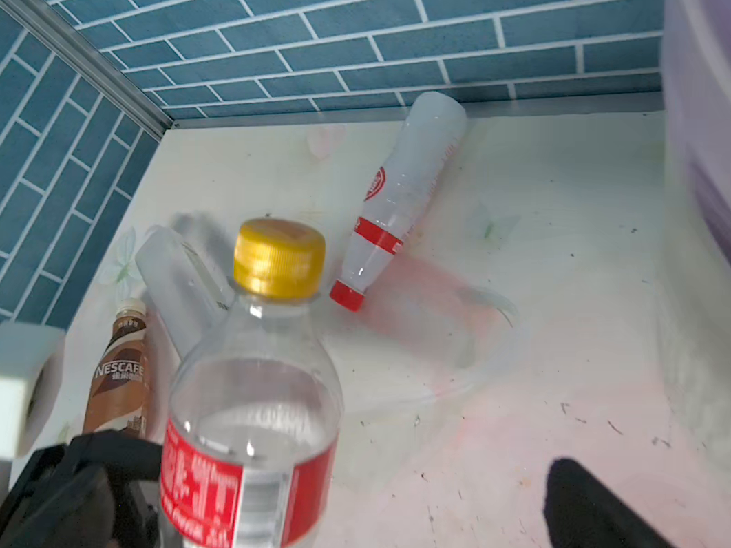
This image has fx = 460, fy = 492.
Prompt: Suppose a radar at the camera lens pinged once. Would the echo off the yellow cap located at [294, 240] arrive after the echo off the red cap located at [341, 292]?
Response: no

Prompt: A scan reads the image's pixels row by row starting from the bottom. Which does it reach first, the bottle located at [263, 492] or the yellow cap located at [294, 240]?
Response: the bottle

Prompt: Would it be accurate to say the bottle located at [263, 492] is farther from the camera than the red cap located at [341, 292]?
Response: no

Prompt: If you slide a card upward over the picture from the bottom, which of the yellow cap located at [294, 240] or the bottle located at [263, 492] disappears sooner?
Response: the bottle

